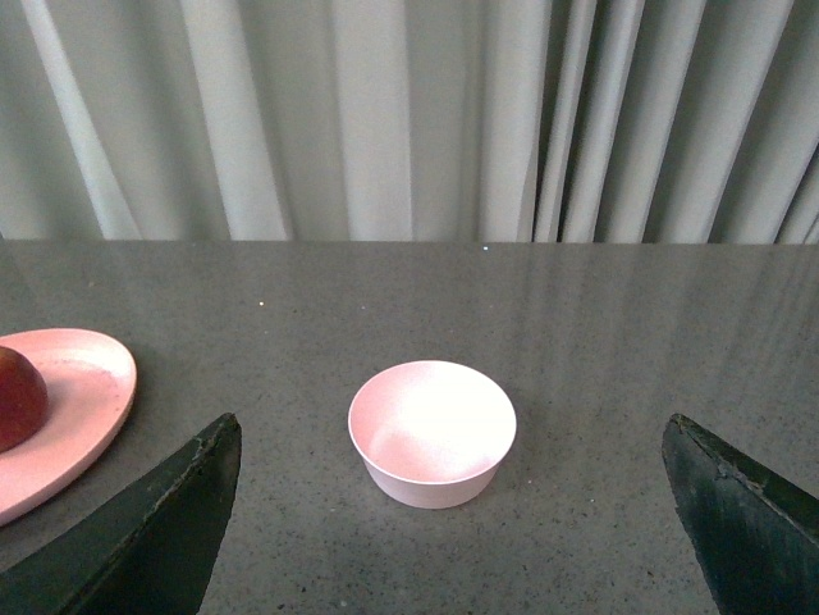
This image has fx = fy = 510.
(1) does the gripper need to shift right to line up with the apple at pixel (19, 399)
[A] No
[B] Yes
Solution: A
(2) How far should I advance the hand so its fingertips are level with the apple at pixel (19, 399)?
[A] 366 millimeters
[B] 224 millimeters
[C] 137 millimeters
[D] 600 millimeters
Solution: B
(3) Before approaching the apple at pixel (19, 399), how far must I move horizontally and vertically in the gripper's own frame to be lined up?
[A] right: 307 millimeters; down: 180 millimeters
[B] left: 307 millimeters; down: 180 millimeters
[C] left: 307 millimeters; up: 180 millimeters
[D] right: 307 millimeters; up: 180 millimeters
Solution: B
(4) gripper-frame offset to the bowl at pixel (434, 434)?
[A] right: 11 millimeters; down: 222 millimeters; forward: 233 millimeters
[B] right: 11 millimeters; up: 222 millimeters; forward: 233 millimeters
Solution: A
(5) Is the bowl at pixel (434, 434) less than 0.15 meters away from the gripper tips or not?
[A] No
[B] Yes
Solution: A
